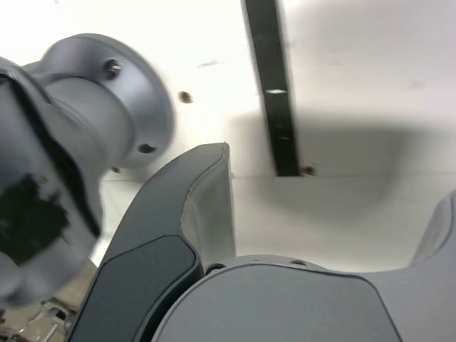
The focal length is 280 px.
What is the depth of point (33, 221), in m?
0.129
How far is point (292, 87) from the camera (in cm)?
17.1
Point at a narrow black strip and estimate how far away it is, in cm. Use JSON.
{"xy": [261, 11], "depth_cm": 15.0}
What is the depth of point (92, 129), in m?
0.160
